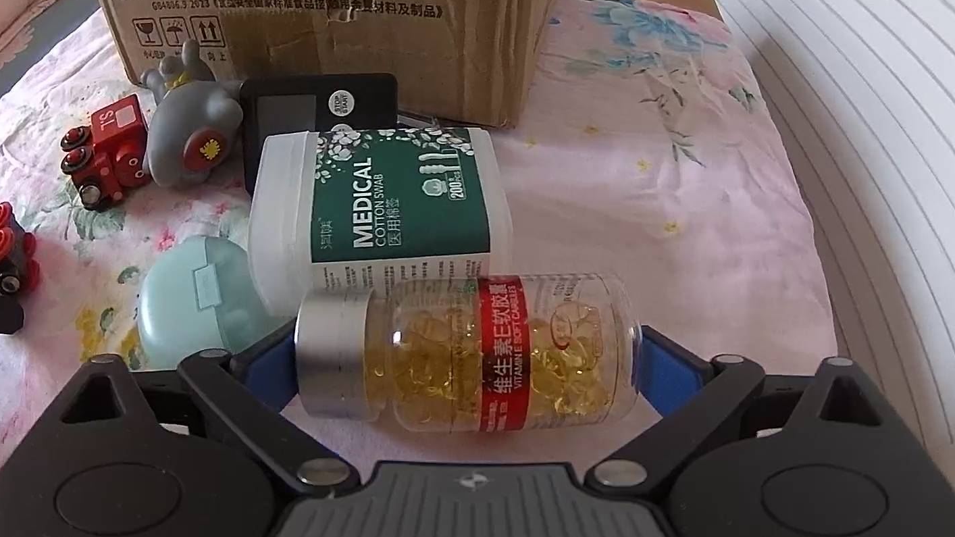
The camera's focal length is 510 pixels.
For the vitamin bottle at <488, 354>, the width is 42mm.
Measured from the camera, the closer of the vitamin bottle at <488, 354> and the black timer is the vitamin bottle.
